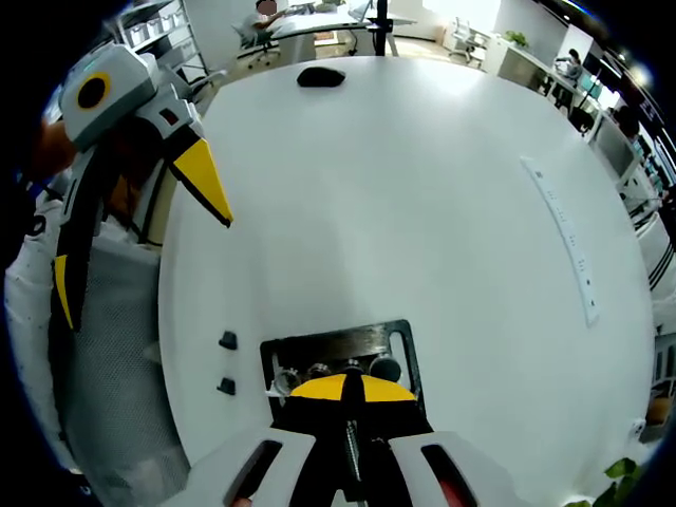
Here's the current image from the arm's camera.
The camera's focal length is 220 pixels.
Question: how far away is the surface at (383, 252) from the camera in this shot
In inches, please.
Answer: ~8.6 inches

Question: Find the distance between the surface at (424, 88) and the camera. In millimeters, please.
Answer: ~331 millimeters

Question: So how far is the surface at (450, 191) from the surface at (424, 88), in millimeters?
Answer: ~297 millimeters

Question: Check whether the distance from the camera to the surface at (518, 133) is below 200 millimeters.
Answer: no

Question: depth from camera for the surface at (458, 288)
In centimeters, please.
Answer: ~20.6 centimeters

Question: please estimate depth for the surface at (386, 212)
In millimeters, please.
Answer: ~234 millimeters

